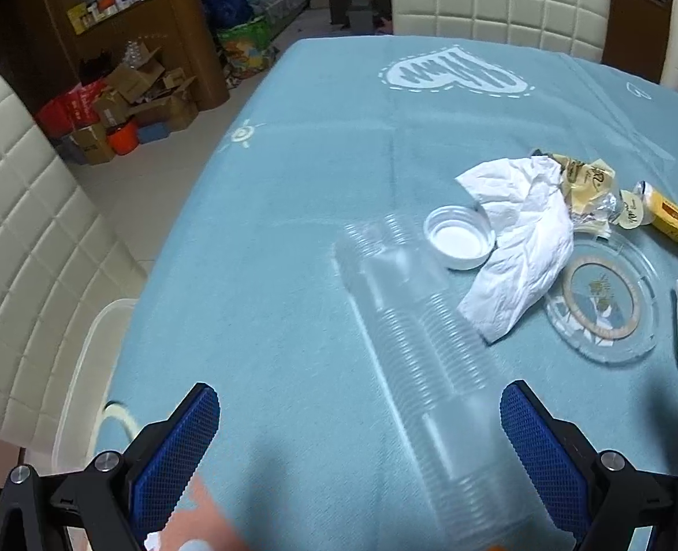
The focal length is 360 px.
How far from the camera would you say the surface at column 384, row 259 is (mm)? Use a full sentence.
The surface at column 384, row 259 appears at a camera distance of 196 millimetres.
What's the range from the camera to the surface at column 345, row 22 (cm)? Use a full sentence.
The camera sees the surface at column 345, row 22 at a depth of 258.5 centimetres.
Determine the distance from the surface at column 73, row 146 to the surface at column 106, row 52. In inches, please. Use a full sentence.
The surface at column 106, row 52 lies at a distance from the surface at column 73, row 146 of about 26.9 inches.
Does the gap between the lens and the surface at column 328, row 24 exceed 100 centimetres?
Yes
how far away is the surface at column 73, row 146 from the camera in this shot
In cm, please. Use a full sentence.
The range from the camera to the surface at column 73, row 146 is 182.0 centimetres.
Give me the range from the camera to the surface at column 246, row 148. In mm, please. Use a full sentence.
The depth of the surface at column 246, row 148 is 279 millimetres.
